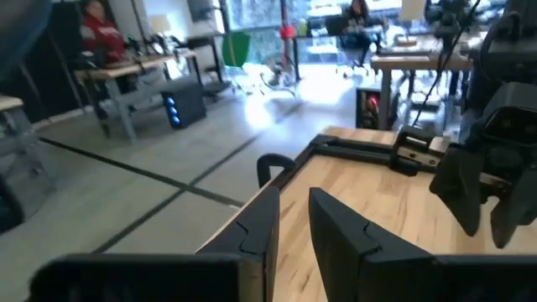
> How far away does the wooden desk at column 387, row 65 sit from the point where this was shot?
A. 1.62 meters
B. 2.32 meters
A
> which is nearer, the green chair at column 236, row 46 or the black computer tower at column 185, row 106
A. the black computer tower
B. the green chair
A
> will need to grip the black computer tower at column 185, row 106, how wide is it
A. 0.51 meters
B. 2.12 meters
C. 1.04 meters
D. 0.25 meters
A
